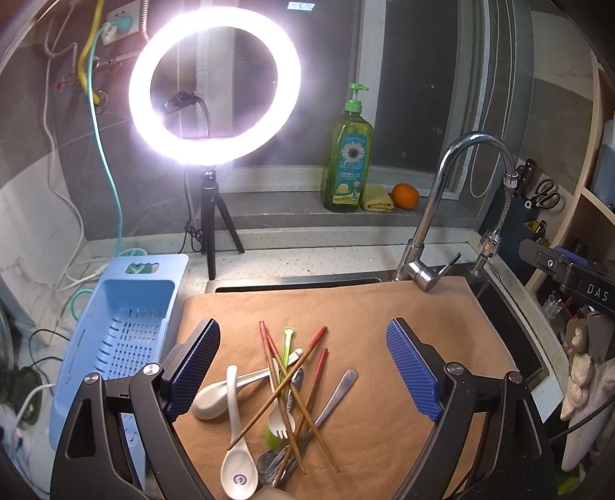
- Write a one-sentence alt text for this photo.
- A gripper's two jaws reach toward a pile of chopsticks, spoons and other utensils beside a blue basket, under a bright ring light.
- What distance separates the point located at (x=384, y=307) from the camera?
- ~0.376 meters
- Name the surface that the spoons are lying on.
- Brown paper-like covering
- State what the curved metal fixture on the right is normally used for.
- Dispensing water
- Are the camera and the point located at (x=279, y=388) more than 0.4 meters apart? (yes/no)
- No
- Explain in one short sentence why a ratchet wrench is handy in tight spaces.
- It can turn a fastener with short back-and-forth strokes without being lifted off and repositioned.
